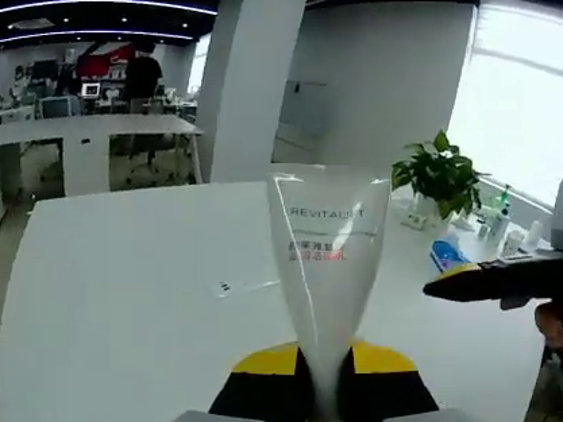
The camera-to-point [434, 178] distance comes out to 35.4 in.
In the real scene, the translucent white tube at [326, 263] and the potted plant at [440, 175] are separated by 38.4 in, point to point.
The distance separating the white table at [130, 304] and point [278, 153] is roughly 134.5 in.
